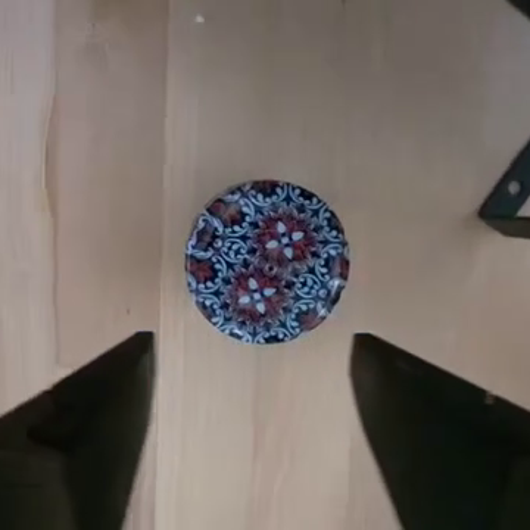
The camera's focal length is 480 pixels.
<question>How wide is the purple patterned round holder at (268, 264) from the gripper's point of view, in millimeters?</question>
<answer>It's about 61 millimeters across.</answer>
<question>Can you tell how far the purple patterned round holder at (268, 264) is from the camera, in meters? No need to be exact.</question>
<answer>Approximately 0.18 meters.</answer>
